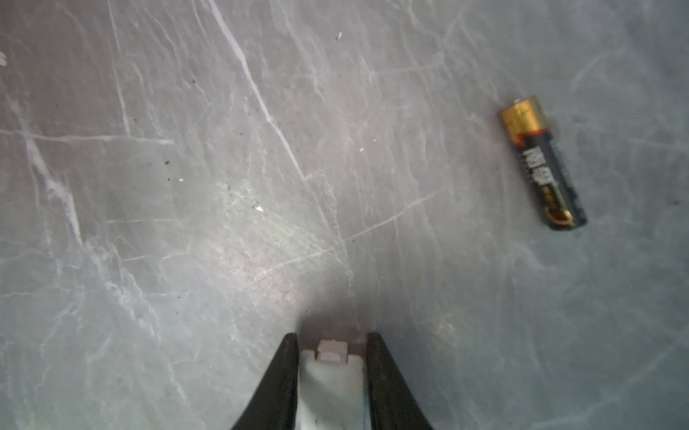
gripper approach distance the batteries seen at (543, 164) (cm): 1.4
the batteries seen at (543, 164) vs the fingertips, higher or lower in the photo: higher
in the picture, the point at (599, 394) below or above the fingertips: below
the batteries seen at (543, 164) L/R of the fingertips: right
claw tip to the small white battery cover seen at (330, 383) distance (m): 0.012
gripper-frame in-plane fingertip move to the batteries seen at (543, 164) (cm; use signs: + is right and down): 6.9, -6.4
